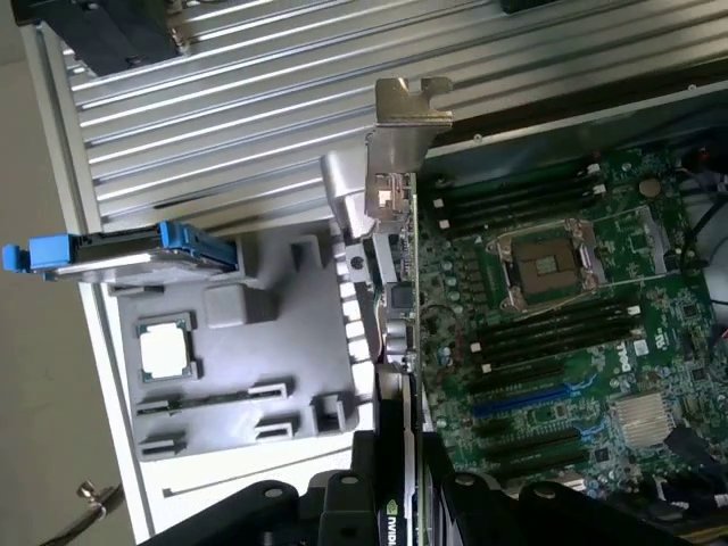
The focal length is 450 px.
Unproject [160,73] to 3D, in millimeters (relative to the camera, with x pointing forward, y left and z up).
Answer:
(462, 211, 214)

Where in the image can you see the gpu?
(400, 300)

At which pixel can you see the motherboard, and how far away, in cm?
(546, 330), 41.6 cm

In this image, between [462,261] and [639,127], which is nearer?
[639,127]

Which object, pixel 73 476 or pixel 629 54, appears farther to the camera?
pixel 73 476

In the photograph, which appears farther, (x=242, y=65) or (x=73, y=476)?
(x=73, y=476)

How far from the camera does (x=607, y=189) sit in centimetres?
42.4

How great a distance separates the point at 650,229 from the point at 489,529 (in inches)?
17.01

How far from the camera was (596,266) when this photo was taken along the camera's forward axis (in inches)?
16.09

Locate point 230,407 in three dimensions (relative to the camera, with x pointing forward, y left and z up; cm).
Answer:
(43.4, 12.9, -12.6)

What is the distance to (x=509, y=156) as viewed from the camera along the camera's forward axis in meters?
0.36

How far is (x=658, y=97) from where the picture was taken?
0.28 meters

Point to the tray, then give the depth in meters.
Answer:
[286,342], 0.438 meters

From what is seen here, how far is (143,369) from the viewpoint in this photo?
0.43m

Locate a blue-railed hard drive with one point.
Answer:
[126, 254]

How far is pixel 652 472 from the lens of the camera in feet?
1.33

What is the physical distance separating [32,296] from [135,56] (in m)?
1.12

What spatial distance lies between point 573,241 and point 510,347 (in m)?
0.12

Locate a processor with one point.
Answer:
[165,347]

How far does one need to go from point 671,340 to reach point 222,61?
0.52m

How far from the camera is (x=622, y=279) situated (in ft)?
1.37

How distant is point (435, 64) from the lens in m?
0.46
